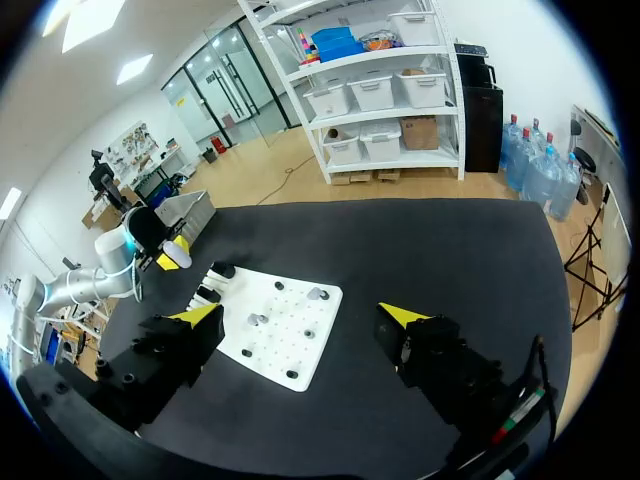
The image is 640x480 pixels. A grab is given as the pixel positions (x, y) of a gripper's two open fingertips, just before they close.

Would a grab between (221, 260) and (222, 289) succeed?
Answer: Yes

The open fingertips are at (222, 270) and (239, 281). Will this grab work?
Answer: No

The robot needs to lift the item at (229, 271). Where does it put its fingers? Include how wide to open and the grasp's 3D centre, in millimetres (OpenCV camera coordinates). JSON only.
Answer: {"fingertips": [[222, 284], [234, 263]], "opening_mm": 52, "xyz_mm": [-153, 80, 391]}

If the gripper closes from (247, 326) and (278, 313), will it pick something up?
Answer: Yes

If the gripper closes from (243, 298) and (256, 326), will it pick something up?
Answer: No

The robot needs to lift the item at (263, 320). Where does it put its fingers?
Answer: [[253, 326], [272, 318]]

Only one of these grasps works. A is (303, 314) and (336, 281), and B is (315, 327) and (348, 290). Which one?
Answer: A

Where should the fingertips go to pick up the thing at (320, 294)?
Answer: [[308, 306], [330, 289]]

